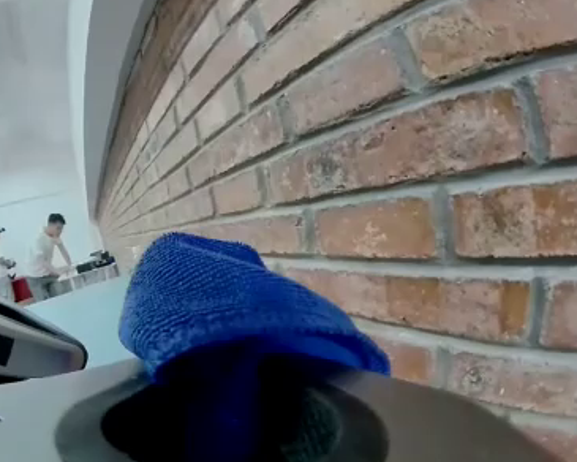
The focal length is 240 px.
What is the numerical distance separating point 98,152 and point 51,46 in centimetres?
201.5

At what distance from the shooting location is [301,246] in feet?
0.863

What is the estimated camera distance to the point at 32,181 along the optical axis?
7.853 ft

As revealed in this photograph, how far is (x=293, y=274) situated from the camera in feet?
0.926

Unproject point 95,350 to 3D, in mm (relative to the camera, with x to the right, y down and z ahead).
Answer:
(-438, 293, 410)

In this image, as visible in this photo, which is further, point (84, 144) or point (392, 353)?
point (84, 144)

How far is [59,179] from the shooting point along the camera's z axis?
2.707m

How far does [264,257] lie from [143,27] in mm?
556

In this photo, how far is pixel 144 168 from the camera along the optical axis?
0.590 m

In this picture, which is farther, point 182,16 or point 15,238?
point 15,238

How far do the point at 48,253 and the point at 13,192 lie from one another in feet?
6.301

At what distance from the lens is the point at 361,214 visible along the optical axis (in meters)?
0.209

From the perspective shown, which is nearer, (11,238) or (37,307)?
(37,307)

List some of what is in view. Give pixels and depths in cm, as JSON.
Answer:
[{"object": "cloth", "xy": [223, 315], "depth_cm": 6.3}]

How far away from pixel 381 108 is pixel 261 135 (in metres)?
0.136

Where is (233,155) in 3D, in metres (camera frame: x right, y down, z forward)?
(-0.071, -0.101, 0.305)

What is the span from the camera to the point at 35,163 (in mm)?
2404

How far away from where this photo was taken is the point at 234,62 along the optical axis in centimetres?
25.6
